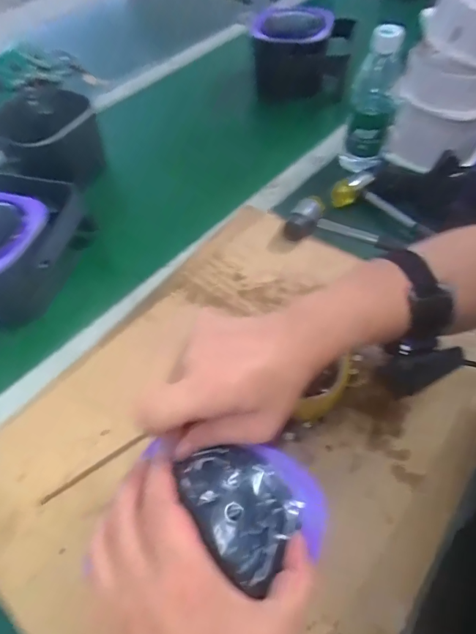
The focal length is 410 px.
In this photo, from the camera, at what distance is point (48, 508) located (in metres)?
0.370

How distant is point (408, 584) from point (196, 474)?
0.206 meters

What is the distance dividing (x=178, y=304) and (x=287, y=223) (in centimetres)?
18.2

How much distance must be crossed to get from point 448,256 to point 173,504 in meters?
0.287

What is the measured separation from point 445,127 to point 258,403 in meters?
0.508

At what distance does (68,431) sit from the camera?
398 mm

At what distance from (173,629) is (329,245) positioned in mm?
445

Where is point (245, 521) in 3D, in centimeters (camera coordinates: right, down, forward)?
(0.5, 13.2, 26.3)

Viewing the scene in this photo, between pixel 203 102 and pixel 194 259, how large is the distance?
0.771 meters

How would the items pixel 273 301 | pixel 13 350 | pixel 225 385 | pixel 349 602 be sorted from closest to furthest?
pixel 225 385
pixel 349 602
pixel 273 301
pixel 13 350

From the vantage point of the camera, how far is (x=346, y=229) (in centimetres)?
53.2

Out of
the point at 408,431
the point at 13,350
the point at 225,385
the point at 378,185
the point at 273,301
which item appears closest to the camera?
the point at 225,385

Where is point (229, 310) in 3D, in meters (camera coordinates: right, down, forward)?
(-0.010, -0.008, 0.485)

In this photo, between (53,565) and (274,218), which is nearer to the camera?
(53,565)

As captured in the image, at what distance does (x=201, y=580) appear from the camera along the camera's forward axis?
0.695ft

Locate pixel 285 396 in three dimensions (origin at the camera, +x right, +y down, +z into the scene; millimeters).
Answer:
(32, 53, 272)

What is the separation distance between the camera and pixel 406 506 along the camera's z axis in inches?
13.99

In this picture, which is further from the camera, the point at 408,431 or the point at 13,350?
the point at 13,350

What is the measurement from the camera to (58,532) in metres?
0.361

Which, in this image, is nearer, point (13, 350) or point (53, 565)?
point (53, 565)

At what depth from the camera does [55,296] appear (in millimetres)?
778

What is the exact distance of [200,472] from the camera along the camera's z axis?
0.276 metres

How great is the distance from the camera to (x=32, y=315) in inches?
31.10
